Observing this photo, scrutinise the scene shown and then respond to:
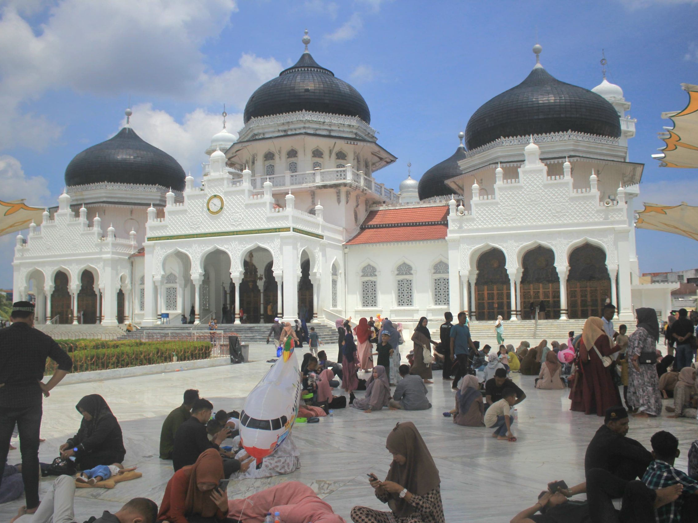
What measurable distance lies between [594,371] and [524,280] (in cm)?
1587

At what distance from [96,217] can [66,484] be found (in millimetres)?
28956

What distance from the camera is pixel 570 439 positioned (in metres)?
6.75

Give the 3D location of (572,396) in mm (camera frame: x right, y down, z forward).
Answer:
(3191, 1925, 8622)

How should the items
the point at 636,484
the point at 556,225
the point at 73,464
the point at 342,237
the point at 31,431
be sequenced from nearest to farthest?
the point at 636,484 < the point at 31,431 < the point at 73,464 < the point at 556,225 < the point at 342,237

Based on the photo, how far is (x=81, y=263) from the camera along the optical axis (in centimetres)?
3012

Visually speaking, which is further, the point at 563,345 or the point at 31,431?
the point at 563,345

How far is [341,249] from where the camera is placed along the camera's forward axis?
90.8 feet

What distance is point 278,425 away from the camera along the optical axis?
5.48 meters

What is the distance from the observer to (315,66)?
3078 centimetres

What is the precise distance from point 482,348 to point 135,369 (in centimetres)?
949

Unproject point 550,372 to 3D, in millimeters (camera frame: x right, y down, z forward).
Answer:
(3663, 2015, 10959)

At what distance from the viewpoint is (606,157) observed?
84.4 ft

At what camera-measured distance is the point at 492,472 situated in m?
5.56

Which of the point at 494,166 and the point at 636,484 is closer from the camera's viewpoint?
the point at 636,484

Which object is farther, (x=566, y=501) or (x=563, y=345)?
(x=563, y=345)

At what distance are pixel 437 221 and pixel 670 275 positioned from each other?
50.3 meters

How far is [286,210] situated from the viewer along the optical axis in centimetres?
2425

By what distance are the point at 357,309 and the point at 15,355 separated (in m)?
22.8

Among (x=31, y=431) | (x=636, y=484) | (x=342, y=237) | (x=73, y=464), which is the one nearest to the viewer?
(x=636, y=484)

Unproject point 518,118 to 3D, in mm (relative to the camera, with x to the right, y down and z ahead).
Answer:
(7261, -6158, 25839)

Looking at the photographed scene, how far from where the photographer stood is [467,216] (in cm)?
2360

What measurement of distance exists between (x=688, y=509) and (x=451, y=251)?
1996 cm
